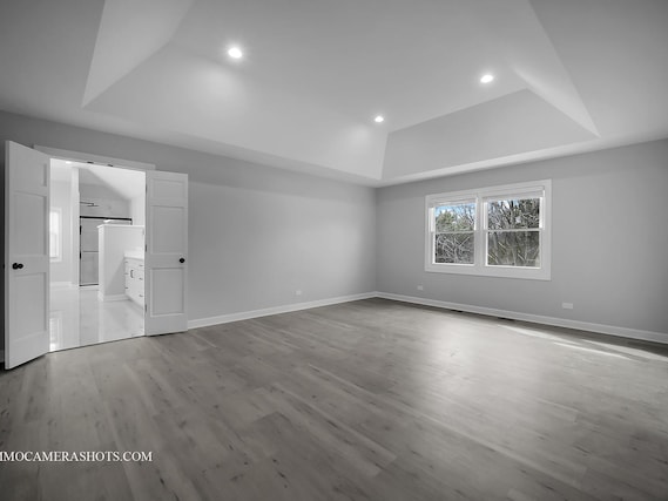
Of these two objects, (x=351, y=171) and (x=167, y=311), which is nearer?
(x=167, y=311)

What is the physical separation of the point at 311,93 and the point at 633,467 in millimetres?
4579

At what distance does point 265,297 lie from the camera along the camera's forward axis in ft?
18.0

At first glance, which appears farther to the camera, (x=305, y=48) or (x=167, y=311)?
(x=167, y=311)

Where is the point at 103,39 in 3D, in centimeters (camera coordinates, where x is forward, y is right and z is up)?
(251, -182, 167)

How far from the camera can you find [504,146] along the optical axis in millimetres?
4692

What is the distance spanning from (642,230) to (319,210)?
4.81 metres

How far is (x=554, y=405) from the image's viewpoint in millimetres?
2484

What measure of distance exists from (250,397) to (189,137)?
127 inches

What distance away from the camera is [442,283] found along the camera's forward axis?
6.35 m

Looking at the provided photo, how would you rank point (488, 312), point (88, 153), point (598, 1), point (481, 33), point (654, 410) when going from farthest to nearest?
point (488, 312)
point (88, 153)
point (481, 33)
point (654, 410)
point (598, 1)

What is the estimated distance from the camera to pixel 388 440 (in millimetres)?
2008

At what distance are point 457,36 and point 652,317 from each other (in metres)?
4.27

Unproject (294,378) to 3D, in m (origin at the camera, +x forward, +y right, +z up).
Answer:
(2.92, -0.37, -1.17)

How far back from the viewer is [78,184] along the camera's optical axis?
25.6 feet

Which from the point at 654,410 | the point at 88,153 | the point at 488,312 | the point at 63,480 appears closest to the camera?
the point at 63,480

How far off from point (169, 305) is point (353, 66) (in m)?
3.82

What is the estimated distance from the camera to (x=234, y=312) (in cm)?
505

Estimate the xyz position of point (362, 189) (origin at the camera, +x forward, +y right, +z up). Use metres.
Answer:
(7.22, 0.63, 1.37)

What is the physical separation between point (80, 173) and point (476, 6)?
30.7ft

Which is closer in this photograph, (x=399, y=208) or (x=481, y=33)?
(x=481, y=33)

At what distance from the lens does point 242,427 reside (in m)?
2.13

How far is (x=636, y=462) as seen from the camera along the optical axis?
6.04ft
